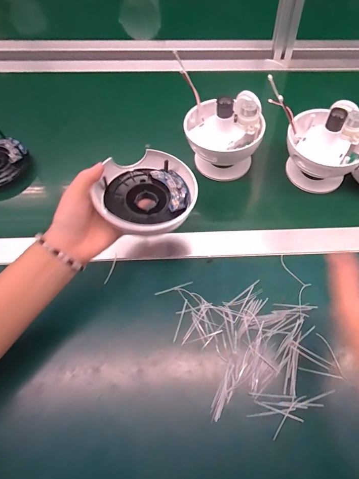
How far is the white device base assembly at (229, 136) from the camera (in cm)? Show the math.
Endpoints: (223, 97), (223, 181)
True size ~ 13.0 cm
Apparent size = 181 - 97 = 84 px
Focal length ~ 300 px
Distance from the camera = focal length * true size / apparent size = 300 * 13.0 / 84 = 46.4 cm
